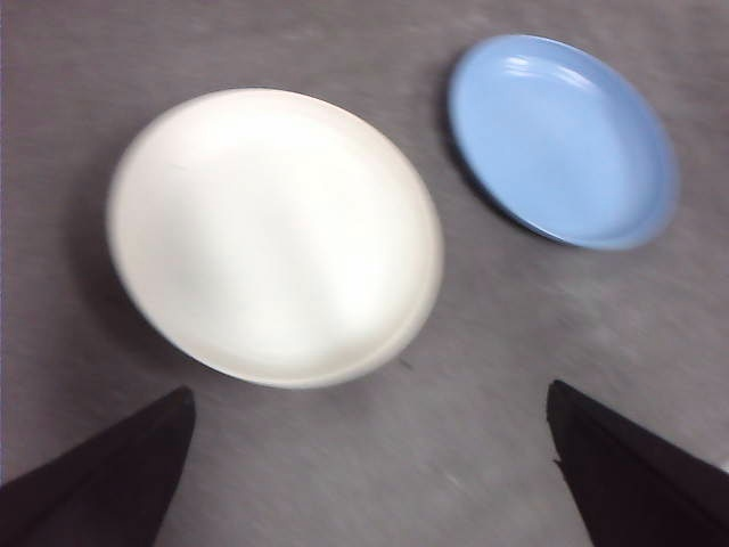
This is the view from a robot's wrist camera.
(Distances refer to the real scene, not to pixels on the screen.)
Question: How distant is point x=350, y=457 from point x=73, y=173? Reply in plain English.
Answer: Around 0.252 m.

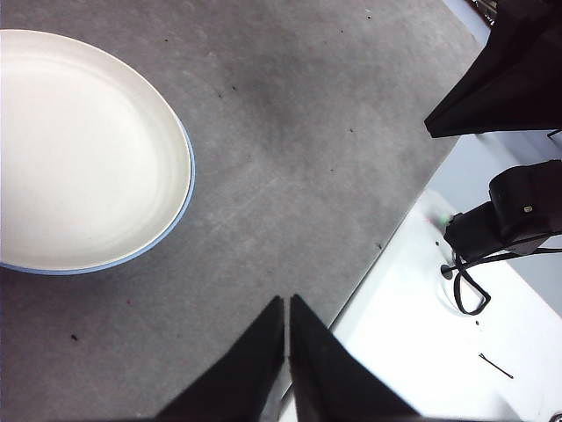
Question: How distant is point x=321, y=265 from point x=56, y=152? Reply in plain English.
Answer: Around 0.260 m.

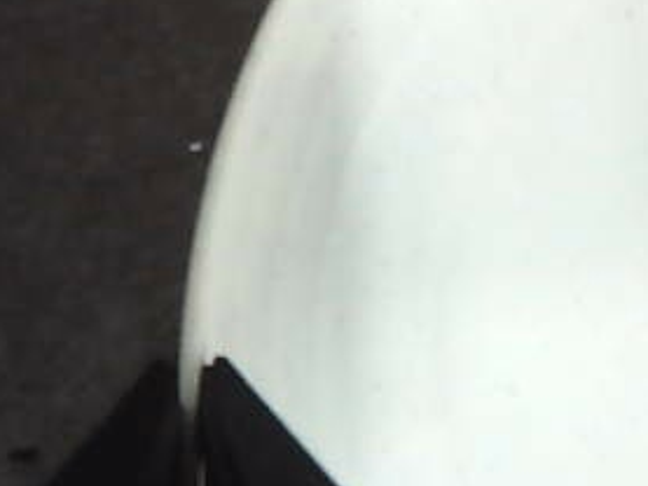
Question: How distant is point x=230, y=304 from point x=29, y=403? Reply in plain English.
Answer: Around 0.036 m.

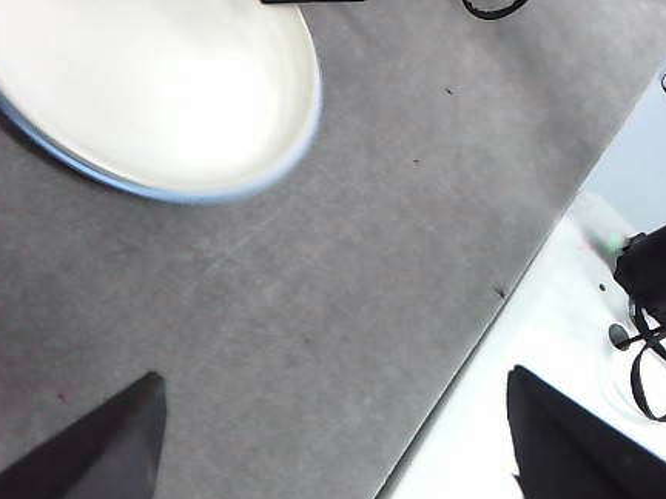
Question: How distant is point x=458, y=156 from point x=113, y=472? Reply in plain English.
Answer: Around 0.433 m.

